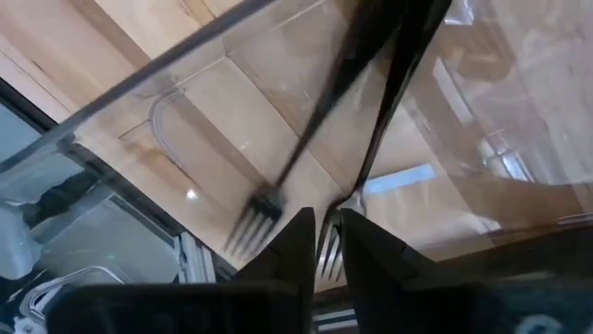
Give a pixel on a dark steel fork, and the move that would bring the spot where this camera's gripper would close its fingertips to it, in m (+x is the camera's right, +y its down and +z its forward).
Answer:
(377, 132), offset (0.026, -0.035, 0.036)

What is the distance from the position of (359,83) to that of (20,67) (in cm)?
19.5

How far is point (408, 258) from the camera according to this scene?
6.7 centimetres

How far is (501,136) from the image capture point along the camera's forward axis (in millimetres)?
134

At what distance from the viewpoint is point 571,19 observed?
10.2 cm

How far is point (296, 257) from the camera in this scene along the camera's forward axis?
68 millimetres

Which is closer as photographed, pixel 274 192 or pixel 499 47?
pixel 499 47

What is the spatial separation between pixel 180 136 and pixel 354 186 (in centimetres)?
10.5

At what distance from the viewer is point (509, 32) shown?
4.25 inches

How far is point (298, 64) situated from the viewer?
0.136 meters

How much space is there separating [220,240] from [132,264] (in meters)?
0.090

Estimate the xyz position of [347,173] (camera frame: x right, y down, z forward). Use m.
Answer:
(0.025, 0.003, 0.164)

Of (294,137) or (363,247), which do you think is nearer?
(363,247)

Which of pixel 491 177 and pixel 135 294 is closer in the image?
pixel 135 294

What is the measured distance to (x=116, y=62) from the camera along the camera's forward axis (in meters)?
0.157

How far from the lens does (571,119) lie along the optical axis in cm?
12.3

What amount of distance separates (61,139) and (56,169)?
0.022m

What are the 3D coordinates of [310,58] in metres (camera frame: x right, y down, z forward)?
(0.004, -0.048, 0.132)
